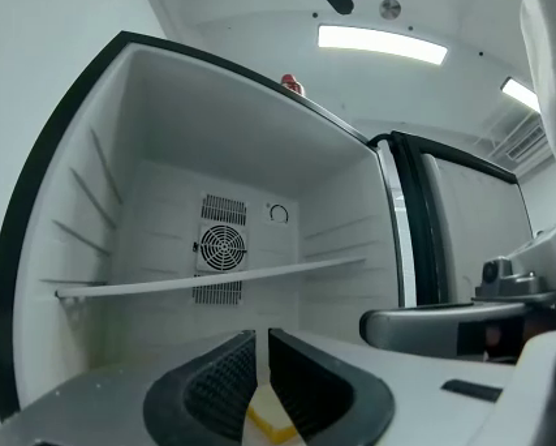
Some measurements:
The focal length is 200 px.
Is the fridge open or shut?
It is open.
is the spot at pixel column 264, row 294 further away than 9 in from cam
yes
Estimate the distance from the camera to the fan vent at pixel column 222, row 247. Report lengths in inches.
12.5
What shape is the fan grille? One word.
Round
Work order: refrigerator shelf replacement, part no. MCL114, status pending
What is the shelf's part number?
MCL114
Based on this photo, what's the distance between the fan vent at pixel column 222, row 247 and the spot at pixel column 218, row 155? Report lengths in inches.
5.9
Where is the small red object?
The small red object is on top of the fridge.
